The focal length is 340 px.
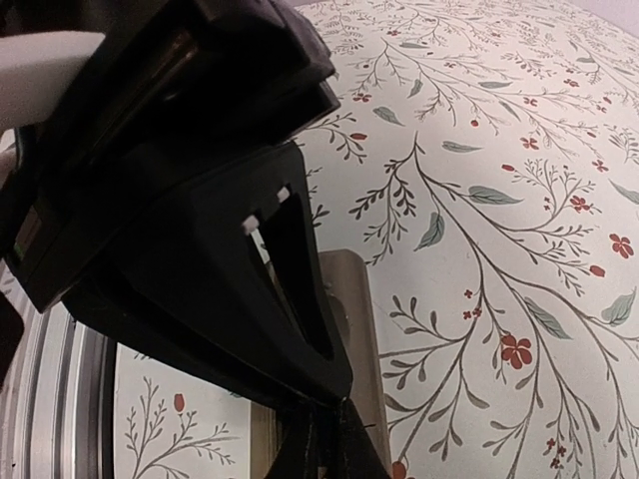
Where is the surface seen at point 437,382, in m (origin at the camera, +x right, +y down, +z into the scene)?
(0.046, 0.057, 0.121)

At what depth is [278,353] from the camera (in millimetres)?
72

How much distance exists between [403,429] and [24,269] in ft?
0.440

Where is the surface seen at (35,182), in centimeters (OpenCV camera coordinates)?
(-5.7, -1.1, 5.1)

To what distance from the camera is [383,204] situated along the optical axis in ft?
0.597

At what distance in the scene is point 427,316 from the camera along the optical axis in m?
0.139

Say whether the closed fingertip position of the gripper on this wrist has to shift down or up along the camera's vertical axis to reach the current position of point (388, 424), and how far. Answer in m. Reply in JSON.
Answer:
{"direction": "down", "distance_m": 0.019}

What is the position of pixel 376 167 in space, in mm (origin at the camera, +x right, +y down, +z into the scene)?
(34, -42, 201)

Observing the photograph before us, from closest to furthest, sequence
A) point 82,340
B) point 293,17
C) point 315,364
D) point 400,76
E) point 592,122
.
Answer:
point 293,17, point 315,364, point 82,340, point 592,122, point 400,76

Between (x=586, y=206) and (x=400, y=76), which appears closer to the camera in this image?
(x=586, y=206)

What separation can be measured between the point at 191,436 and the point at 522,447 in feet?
0.439

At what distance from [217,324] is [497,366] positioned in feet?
0.372

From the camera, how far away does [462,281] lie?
146 mm

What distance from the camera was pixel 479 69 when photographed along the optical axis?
0.267 m

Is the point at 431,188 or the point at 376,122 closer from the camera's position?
the point at 431,188

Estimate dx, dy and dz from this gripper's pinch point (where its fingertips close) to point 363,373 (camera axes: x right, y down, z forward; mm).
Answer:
(14, -4, 20)

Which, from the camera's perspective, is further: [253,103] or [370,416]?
[370,416]

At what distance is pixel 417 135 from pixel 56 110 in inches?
8.21

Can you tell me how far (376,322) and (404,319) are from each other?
12mm

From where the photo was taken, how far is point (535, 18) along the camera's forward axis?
0.367 metres

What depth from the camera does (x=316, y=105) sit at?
0.084m

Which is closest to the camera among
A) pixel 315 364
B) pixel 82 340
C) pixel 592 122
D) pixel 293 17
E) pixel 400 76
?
pixel 293 17

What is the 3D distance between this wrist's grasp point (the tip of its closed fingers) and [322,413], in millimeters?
3

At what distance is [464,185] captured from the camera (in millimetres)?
181

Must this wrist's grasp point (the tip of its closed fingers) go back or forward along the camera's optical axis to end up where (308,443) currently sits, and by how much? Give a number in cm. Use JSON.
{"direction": "back", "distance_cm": 2.4}

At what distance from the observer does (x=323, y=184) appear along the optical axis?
199 mm
